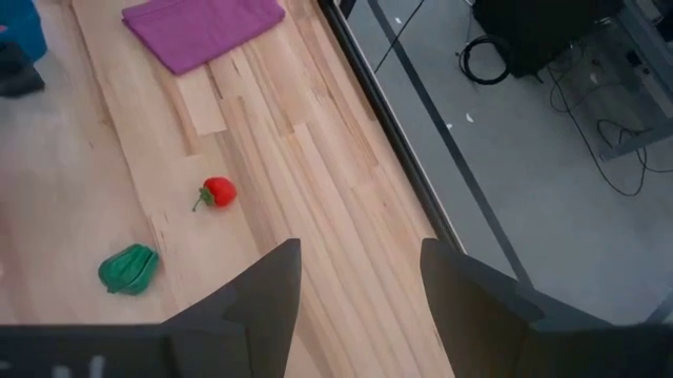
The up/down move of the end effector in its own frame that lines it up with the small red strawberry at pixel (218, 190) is 9.4 centimeters down.
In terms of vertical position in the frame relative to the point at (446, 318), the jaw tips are further up.
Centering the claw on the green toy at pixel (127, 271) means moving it 22.9 centimeters to the left and 15.0 centimeters down.
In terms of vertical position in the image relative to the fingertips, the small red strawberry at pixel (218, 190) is further up.
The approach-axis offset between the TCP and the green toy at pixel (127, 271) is 20.7 centimeters.
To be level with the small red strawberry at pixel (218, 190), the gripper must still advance 30.3 centimeters.
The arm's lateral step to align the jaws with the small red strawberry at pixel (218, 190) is 15.6 centimeters to the left.
